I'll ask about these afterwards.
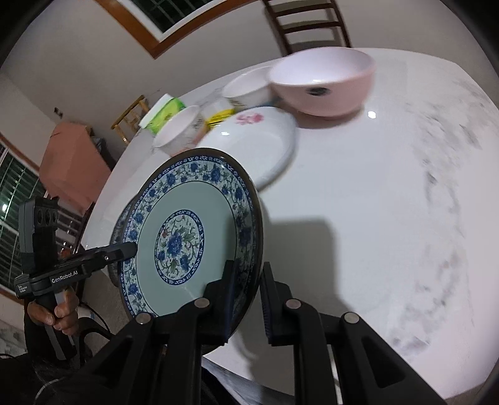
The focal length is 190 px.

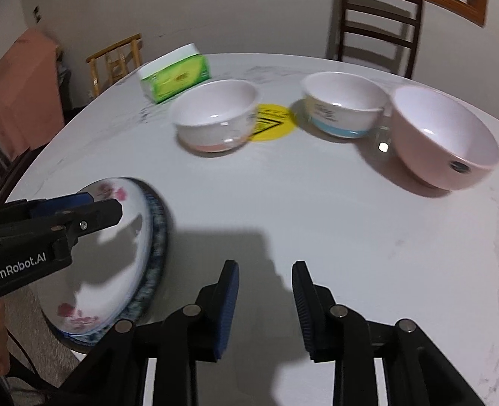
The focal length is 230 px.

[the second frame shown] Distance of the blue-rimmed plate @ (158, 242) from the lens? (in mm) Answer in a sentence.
I'd say 178mm.
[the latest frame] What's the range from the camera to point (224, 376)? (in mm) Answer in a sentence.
It's 139mm away.
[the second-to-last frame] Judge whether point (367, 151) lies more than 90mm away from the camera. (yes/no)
Yes
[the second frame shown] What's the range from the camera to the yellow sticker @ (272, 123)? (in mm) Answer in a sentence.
It's roughly 315mm from the lens.
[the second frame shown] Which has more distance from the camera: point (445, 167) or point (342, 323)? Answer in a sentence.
Point (445, 167) is further away.
